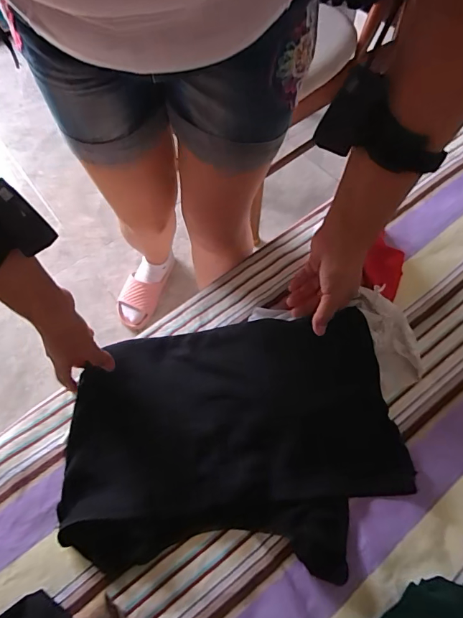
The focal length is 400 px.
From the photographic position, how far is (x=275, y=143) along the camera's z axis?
535 mm

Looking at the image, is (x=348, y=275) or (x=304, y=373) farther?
(x=304, y=373)

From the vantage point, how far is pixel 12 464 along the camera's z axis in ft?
1.67

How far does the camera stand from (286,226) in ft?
4.17

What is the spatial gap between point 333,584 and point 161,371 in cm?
31.6

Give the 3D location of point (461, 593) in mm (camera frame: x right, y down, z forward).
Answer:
(238, 294, 427)

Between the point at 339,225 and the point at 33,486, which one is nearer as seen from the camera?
the point at 339,225

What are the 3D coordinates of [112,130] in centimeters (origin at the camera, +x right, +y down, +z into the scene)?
(-15.5, -23.1, 51.8)

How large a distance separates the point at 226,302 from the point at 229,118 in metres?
0.26

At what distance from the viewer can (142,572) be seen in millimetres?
438

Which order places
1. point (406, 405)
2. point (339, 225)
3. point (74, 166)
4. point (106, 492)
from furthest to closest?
point (74, 166) → point (406, 405) → point (106, 492) → point (339, 225)

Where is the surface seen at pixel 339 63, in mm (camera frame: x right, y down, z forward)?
(235, -534, 878)

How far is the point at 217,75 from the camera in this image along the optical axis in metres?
0.45

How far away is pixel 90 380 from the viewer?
55.1 centimetres

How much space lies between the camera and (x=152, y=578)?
441 millimetres

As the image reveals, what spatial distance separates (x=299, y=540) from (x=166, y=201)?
1.740ft

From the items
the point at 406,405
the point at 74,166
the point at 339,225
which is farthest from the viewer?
the point at 74,166

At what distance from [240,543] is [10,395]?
75.1 centimetres

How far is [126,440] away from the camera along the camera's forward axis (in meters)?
0.51

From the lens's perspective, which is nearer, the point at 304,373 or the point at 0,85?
the point at 304,373

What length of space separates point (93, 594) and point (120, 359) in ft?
0.89

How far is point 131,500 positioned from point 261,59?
1.711 feet

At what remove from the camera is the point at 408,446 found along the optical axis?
19.94 inches
